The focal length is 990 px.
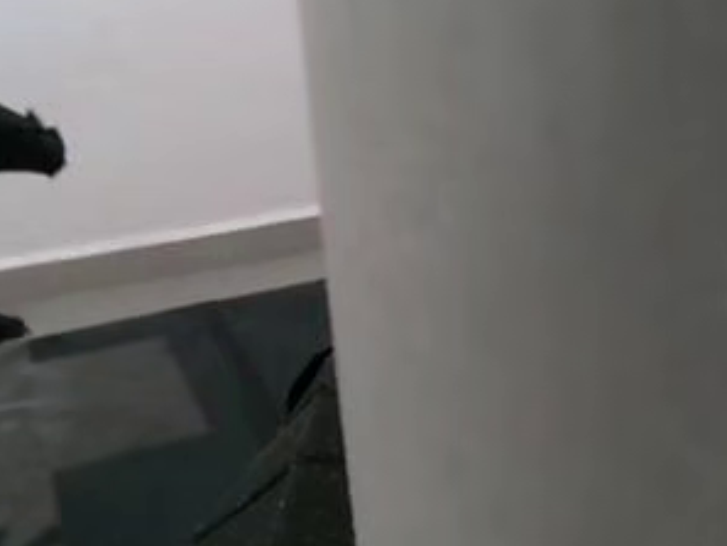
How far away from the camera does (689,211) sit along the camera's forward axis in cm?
4.4

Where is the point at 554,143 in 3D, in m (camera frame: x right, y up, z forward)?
(0.009, 0.006, 0.045)

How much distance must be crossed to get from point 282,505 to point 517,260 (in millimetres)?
32

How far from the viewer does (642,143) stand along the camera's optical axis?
44mm

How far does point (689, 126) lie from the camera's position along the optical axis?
4.3cm

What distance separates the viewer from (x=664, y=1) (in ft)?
0.135

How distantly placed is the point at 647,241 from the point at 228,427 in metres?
0.314

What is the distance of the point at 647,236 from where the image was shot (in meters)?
0.045

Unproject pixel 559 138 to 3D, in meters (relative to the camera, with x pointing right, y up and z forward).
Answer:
(0.009, 0.006, 0.045)

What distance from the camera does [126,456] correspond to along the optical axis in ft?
1.111

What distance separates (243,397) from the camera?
1.188ft

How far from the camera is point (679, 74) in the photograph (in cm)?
4.2

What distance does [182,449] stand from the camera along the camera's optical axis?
34.1 centimetres

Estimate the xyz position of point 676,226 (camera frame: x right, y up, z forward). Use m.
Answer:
(0.015, 0.002, 0.045)
